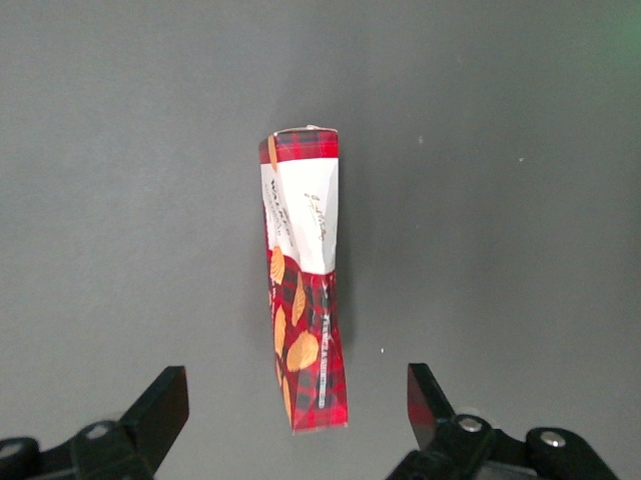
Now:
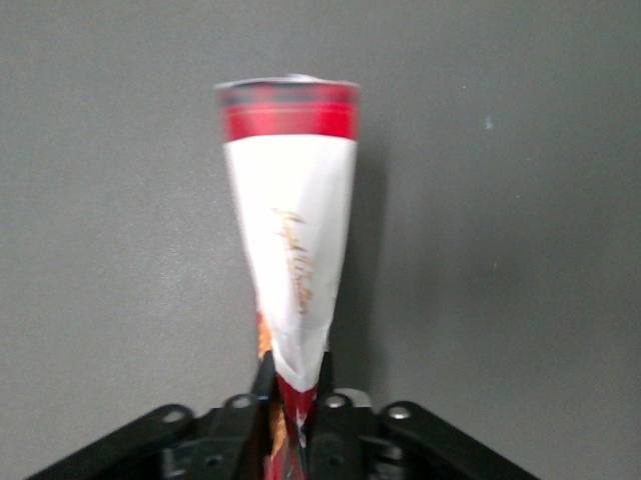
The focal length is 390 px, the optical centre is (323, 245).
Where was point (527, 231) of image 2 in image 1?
[438, 208]
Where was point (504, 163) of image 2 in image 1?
[428, 165]
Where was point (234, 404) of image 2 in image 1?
on the gripper
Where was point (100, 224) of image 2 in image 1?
[171, 188]
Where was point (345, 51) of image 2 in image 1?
[337, 86]
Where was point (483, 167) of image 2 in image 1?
[415, 167]
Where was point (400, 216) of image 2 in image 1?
[363, 194]
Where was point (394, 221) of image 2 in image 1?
[360, 197]
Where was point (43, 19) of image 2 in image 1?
[138, 45]
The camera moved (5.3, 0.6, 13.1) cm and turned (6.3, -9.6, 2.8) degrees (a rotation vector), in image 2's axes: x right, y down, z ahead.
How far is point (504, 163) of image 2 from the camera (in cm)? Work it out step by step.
Same point in image 1: (428, 165)
Lens distortion: small
With the camera's turn undone = (428, 165) rotated by (-6.3, 9.6, -2.8) degrees = (496, 199)
Disparity in y = 199 − 163 = 36 px
Pixels from centre = 199 − 245 = -46 px
Depth = (focal length × move down − pixels from centre × move ahead) ÷ disparity = (390 × 0.6 − (-46) × 13.1) ÷ 36 = (234 − (-602.6)) ÷ 36 = 836.6 ÷ 36 = 23.2 cm
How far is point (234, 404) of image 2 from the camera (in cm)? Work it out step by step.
Same point in image 1: it moves with the camera, so can't triangulate
Depth by eye ≈ 11.6 cm
